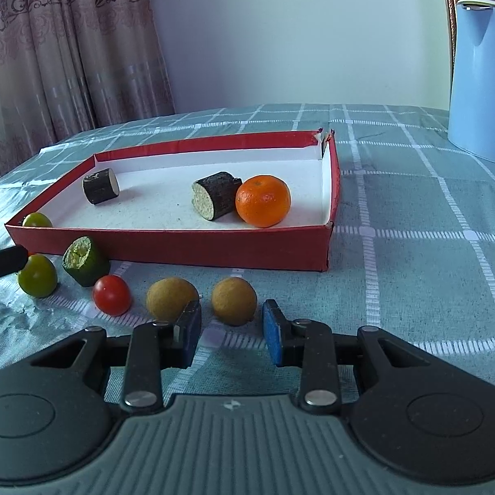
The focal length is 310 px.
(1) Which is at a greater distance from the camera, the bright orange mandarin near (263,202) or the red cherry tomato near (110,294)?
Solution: Looks like the bright orange mandarin.
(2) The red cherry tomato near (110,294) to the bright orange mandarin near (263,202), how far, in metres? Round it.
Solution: Around 0.13 metres, point to point.
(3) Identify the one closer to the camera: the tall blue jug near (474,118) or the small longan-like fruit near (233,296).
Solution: The small longan-like fruit is closer.
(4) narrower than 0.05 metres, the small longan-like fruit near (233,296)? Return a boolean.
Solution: true
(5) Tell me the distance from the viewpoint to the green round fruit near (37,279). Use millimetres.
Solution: Roughly 199 millimetres.
